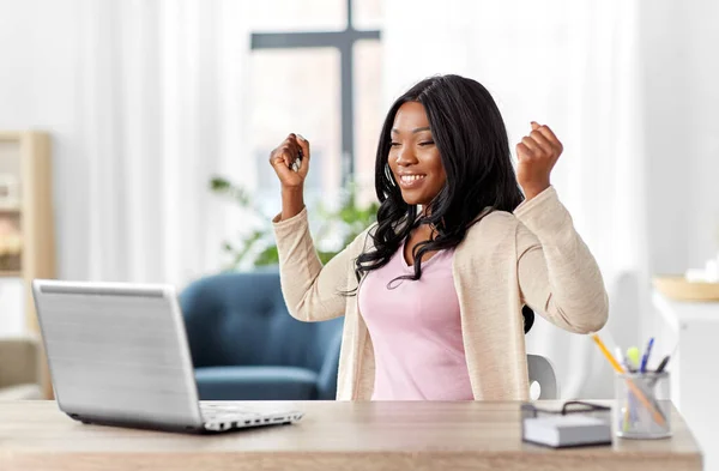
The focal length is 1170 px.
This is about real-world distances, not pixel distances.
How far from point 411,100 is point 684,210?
3419mm

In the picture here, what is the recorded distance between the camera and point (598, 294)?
189cm

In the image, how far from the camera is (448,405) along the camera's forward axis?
1.89 meters

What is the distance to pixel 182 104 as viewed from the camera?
5.56 metres

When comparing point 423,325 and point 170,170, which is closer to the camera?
point 423,325

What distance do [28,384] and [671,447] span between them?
3.51m

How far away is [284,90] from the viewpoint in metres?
5.85

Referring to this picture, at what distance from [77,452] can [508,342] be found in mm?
867

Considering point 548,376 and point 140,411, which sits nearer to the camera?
point 140,411

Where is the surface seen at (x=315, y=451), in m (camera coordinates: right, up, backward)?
(-0.06, -0.28, -1.54)

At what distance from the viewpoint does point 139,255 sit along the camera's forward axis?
5562 mm

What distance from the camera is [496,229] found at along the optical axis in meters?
2.17

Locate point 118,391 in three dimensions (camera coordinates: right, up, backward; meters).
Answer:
(-0.36, -0.23, -1.74)

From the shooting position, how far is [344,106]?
19.2ft

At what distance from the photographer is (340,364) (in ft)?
7.65

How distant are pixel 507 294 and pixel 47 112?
161 inches

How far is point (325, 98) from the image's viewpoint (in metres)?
5.87

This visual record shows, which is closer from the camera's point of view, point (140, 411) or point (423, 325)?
point (140, 411)

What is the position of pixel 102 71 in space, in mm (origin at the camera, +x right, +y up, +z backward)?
(-1230, 785, -5621)

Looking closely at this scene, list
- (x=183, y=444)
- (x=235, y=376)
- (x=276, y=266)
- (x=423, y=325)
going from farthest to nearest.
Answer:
(x=276, y=266), (x=235, y=376), (x=423, y=325), (x=183, y=444)

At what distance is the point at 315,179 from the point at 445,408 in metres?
4.06

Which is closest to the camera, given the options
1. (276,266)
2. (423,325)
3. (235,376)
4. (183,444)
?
(183,444)

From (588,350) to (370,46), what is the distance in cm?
184
